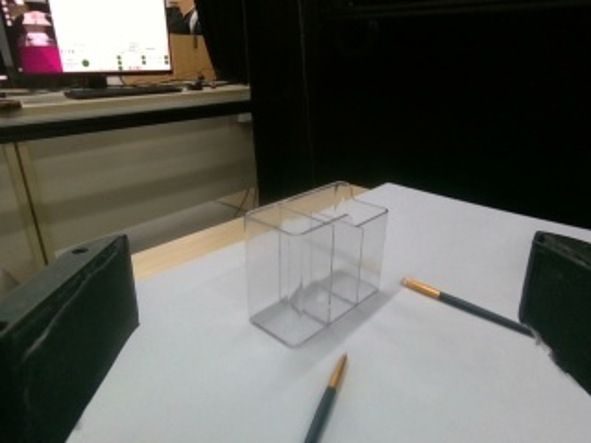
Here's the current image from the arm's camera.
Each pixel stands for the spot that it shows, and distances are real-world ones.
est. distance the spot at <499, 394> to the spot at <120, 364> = 27 centimeters
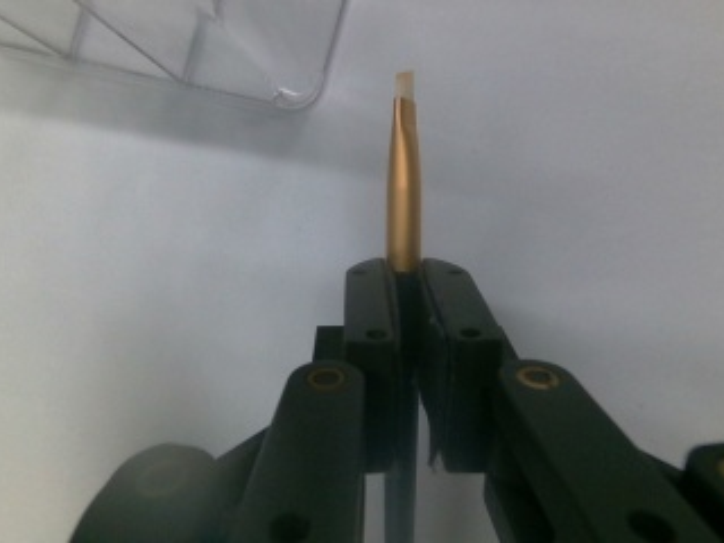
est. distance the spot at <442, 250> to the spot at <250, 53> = 8 centimeters
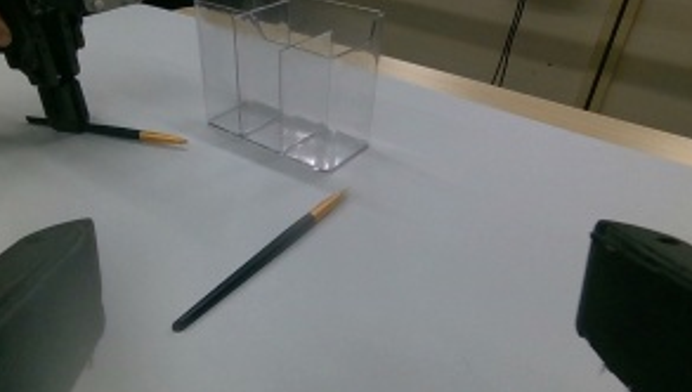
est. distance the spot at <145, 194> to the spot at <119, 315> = 10 centimeters
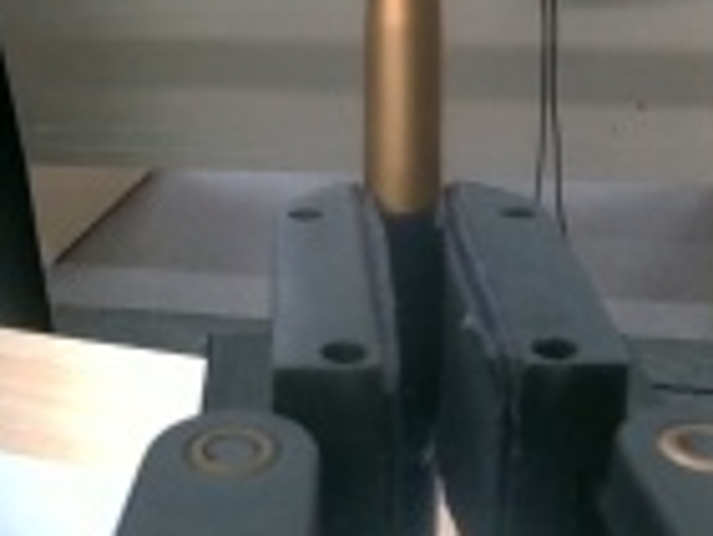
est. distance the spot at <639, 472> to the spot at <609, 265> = 161 centimeters
